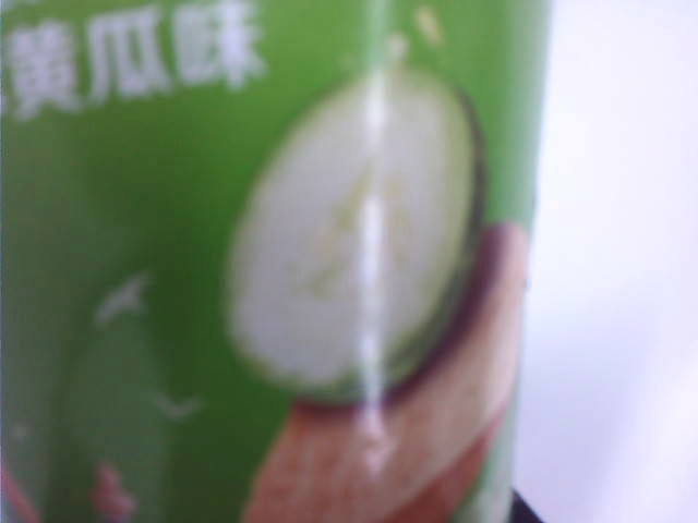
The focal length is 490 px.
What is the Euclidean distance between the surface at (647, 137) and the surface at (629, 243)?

Just about 0.9 inches.

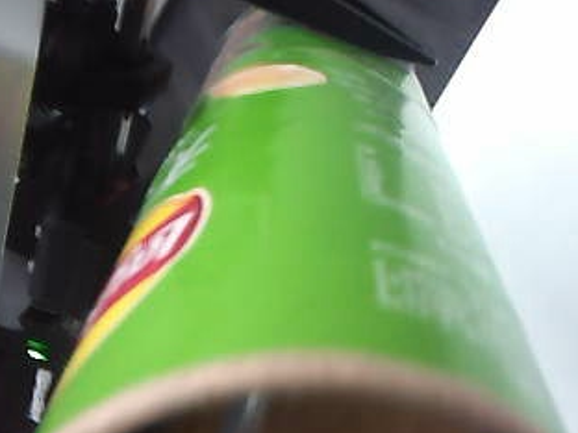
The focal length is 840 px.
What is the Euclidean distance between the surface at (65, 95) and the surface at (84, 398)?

Just about 6.1 inches.

